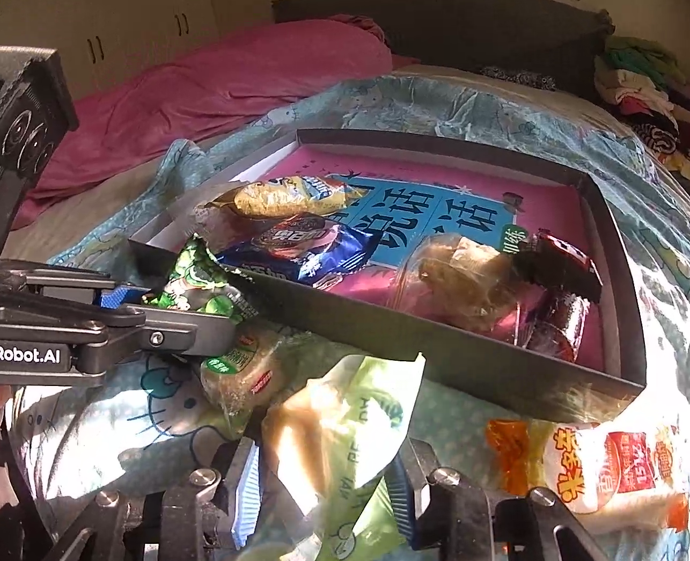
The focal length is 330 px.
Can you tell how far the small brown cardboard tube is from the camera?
I can't find the small brown cardboard tube in this picture.
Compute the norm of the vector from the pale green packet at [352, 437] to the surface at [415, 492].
2.3 centimetres
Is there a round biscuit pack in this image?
Yep
